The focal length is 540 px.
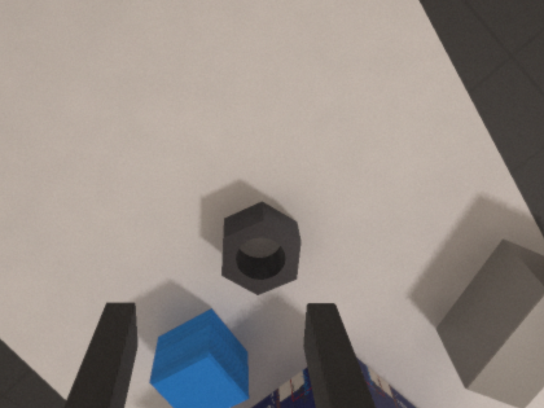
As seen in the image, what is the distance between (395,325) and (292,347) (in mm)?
61

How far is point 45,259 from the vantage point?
292mm

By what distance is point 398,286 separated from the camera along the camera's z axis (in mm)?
311

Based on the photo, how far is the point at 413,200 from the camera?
0.287 meters

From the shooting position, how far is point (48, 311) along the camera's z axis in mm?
307

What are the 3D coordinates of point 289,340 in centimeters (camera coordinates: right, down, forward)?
(1.0, 7.9, 32.5)

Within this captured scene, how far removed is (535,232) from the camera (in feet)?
0.983

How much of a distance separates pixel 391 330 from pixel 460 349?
0.039m

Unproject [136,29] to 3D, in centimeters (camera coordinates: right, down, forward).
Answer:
(-6.1, -7.9, 23.9)

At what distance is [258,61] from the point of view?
0.818ft

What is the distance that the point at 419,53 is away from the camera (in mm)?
252

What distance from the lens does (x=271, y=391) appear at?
1.125 feet
